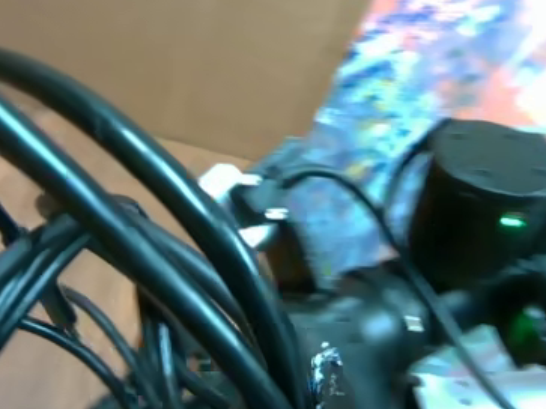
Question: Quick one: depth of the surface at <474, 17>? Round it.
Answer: 30 inches

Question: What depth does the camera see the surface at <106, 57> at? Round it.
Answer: 29 inches

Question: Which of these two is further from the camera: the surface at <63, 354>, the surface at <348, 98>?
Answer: the surface at <348, 98>

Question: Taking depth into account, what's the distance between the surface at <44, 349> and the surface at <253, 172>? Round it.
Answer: 15 inches

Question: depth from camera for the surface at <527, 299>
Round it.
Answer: 10 inches

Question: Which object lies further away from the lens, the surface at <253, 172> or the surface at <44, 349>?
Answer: the surface at <44, 349>

